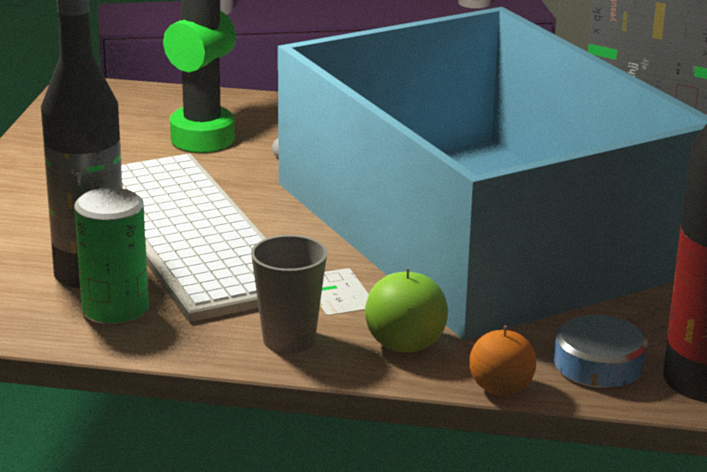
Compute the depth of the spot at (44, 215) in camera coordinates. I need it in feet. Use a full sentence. In this image, the depth of the spot at (44, 215) is roughly 5.9 ft.
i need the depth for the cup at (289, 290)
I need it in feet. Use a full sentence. The distance between the lens and the cup at (289, 290) is 4.9 ft.
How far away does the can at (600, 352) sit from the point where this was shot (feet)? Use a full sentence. The distance from the camera to the can at (600, 352) is 4.8 ft.
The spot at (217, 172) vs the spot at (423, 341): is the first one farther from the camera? yes
